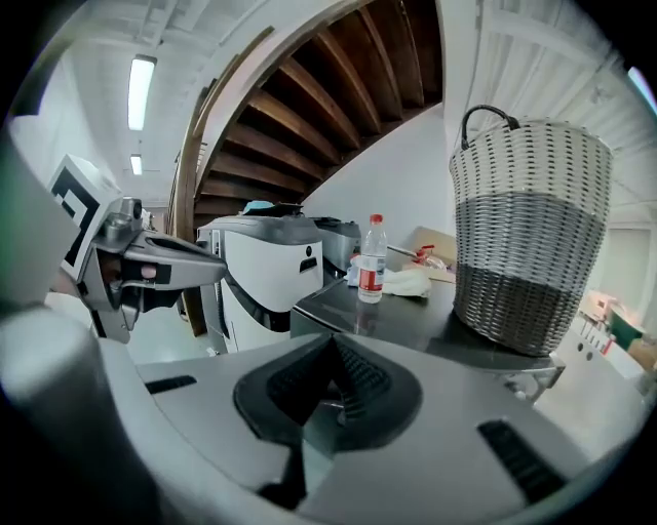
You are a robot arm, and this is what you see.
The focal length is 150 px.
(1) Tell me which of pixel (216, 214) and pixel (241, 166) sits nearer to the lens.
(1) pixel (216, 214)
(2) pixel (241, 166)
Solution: 2
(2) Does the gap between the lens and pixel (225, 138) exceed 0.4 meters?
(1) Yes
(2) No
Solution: 1
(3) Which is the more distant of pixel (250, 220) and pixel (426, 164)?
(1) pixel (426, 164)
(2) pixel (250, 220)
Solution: 1
